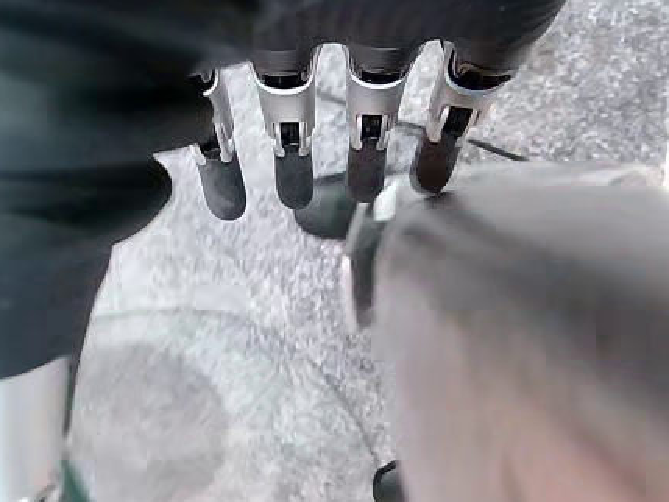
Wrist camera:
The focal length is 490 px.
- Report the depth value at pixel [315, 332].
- About 559 millimetres
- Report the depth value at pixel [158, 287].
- About 557 millimetres
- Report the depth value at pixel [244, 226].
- About 548 millimetres
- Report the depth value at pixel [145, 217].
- About 64 millimetres
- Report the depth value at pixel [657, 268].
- About 104 millimetres
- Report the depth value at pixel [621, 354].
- About 108 millimetres
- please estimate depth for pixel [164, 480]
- About 590 millimetres
